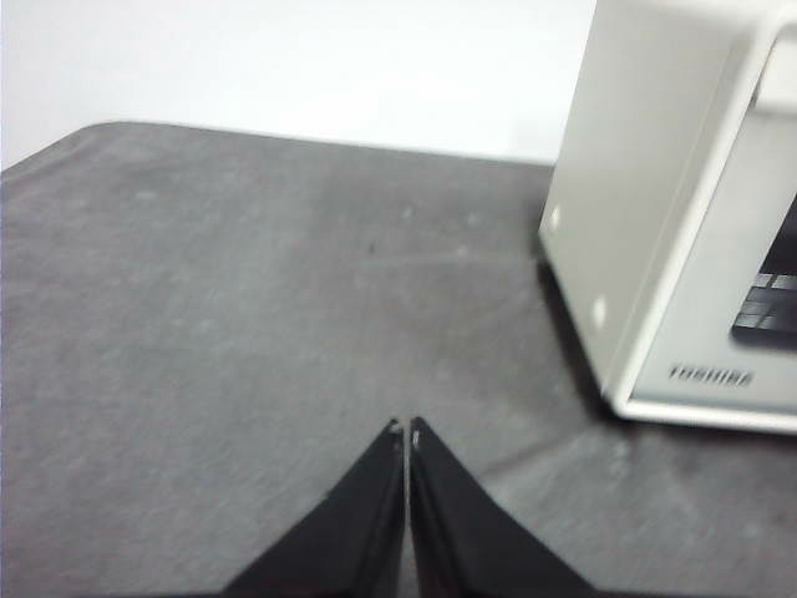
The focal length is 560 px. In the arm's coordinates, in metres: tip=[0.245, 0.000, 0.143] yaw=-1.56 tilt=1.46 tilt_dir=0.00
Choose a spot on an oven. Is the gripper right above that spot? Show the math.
Oven: at (678, 212)
Going straight down, the gripper lands: below the image
Gap right in the image ≈ 0.108 m
Gap up in the image ≈ 0.127 m
Image right, in the arm's axes = (cos(yaw), sin(yaw)) = (cos(-1.56), sin(-1.56)) = (0.011, -1.000)
Image up, in the arm's axes = (-sin(yaw), cos(yaw)) = (1.000, 0.011)
Move = gap right × image right + gap up × image up = 0.108 × (0.011, -1.000) + 0.127 × (1.000, 0.011) = (0.128, -0.107) m
Goal = tip + move = (0.245, 0.000) + (0.128, -0.107) = (0.373, -0.107) m
Length of the move = √(0.128² + (-0.107)²) = 0.167 m
Lined up (within 0.02 m)? 0.167 ≥ 0.02, so no
